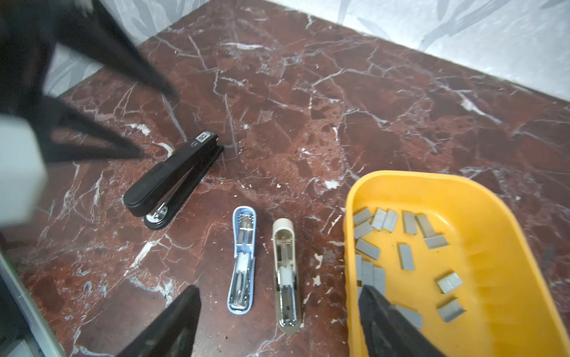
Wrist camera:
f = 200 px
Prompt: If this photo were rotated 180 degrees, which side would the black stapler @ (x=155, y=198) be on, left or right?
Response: right

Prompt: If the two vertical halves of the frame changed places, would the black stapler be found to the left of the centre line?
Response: no

